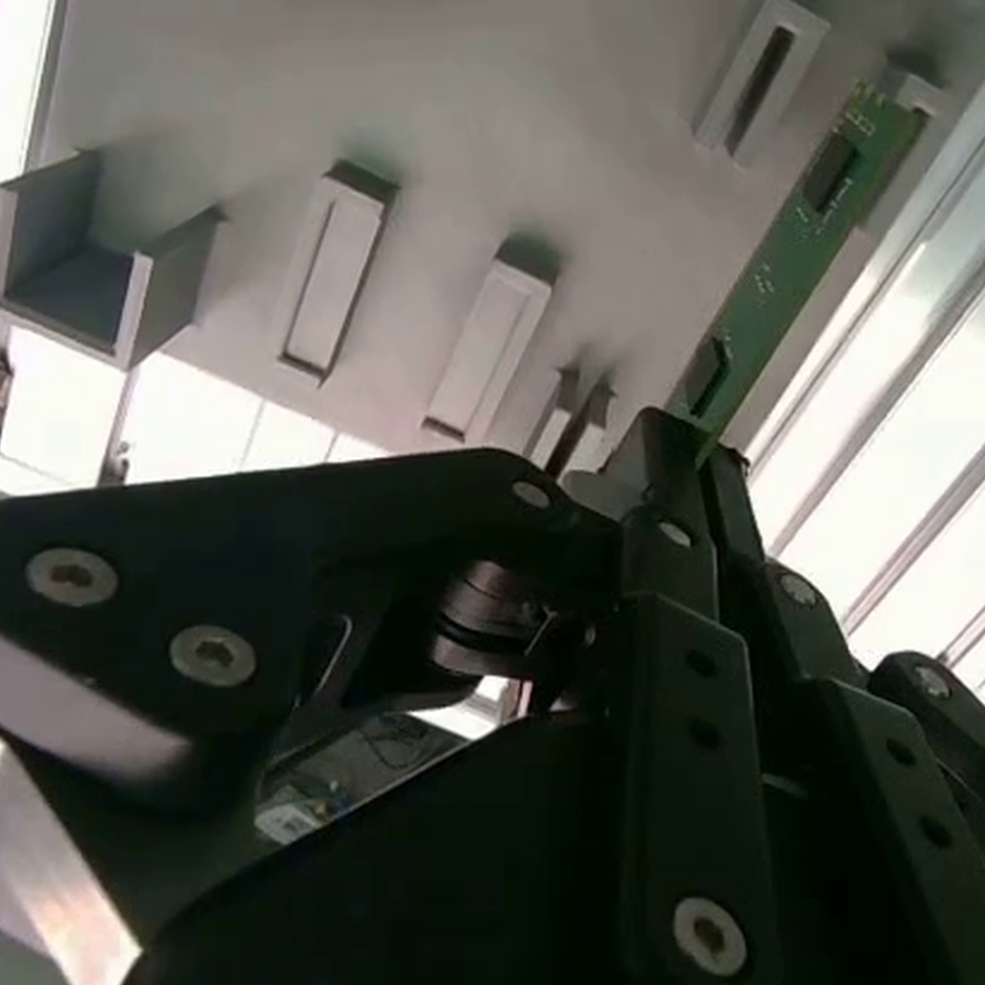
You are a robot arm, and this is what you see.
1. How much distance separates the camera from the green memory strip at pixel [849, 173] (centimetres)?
16.1
